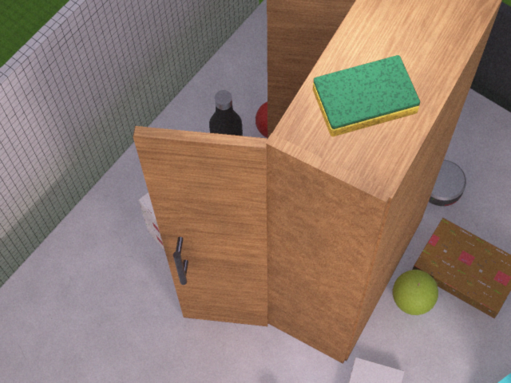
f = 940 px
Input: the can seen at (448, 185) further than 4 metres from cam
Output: nope
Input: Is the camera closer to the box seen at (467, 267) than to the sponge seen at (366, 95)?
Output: nope
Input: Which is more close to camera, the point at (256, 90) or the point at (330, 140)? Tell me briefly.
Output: Looks like the point at (330, 140).
